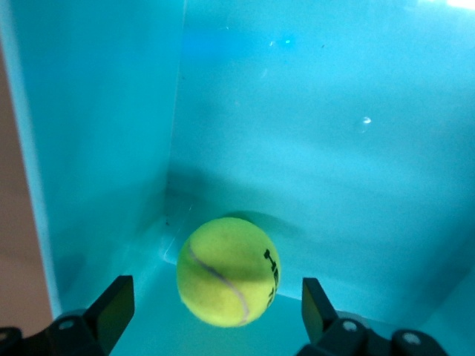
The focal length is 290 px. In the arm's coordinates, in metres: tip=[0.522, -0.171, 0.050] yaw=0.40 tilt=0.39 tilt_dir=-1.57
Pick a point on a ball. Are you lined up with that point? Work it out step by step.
Ball: pixel (228, 265)
Going straight down, the gripper lands at: (220, 283)
Offset right in the picture ≈ 0.004 m
Offset up in the picture ≈ 0.010 m
Picture right, in the arm's axes = (cos(yaw), sin(yaw)) = (cos(0.40), sin(0.40)) = (0.921, 0.389)
Picture up, in the arm's axes = (-sin(yaw), cos(yaw)) = (-0.389, 0.921)
Move = offset right * picture right + offset up * picture up = 0.004 * (0.921, 0.389) + 0.010 * (-0.389, 0.921) = (0.000, 0.011) m
Target = tip + move = (0.522, -0.171) + (0.000, 0.011) = (0.522, -0.160) m
Distance to move = sqrt(0.000^2 + 0.011^2) = 0.011 m
Lined up (within 0.02 m)? 0.011 < 0.02, so yes
